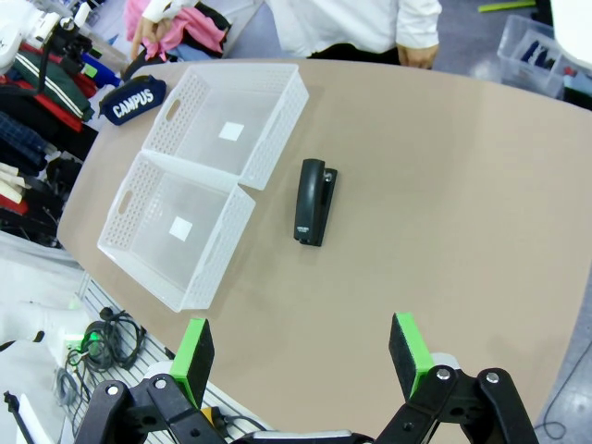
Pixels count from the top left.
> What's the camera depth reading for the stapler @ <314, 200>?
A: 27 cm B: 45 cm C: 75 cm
B
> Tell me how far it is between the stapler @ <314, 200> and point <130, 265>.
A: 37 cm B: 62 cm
A
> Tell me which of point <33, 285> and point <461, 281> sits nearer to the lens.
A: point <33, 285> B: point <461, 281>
B
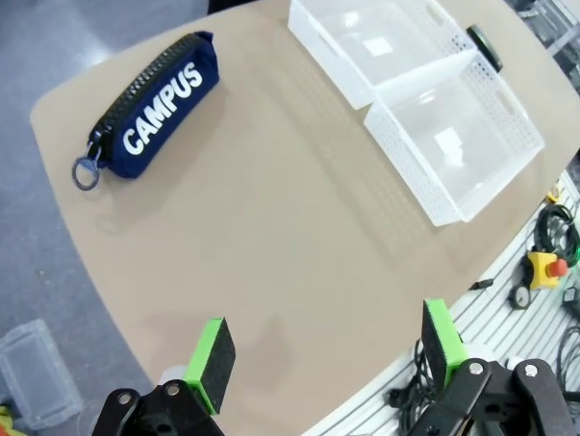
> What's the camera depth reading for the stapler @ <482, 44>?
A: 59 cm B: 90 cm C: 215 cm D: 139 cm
A
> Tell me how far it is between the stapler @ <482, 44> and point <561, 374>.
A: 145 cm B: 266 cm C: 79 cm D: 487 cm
C
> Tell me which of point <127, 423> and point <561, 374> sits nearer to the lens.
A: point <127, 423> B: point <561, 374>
A
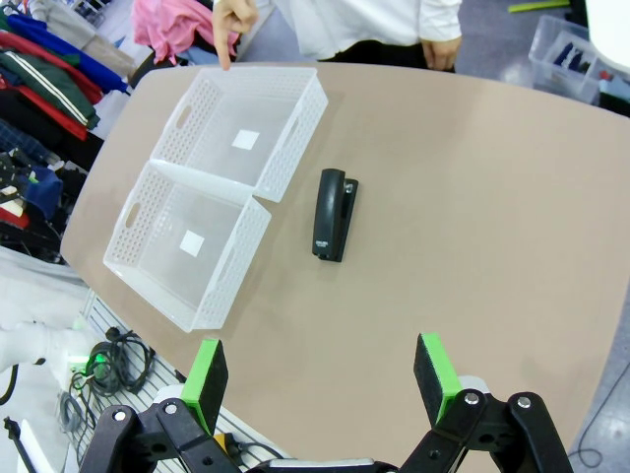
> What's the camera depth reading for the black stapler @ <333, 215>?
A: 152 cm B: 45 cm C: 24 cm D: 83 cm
B
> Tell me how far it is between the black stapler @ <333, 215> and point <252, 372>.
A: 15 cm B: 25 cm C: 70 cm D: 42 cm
B
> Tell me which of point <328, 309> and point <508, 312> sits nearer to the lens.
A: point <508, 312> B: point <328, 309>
A
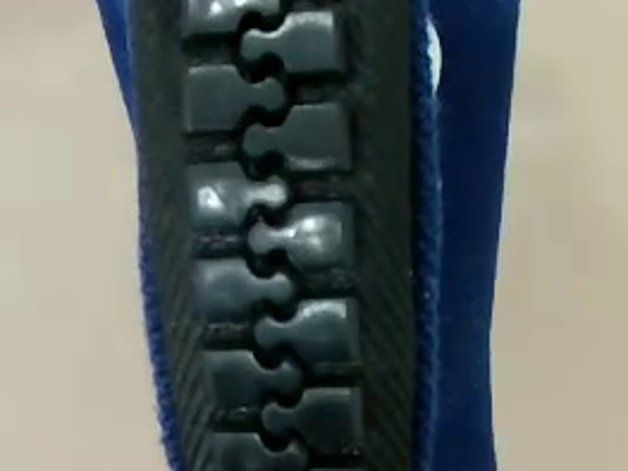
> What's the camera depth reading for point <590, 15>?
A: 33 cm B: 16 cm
A
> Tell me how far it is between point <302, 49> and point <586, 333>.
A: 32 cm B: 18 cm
A
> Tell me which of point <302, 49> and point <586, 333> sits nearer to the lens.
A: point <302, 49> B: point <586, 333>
A
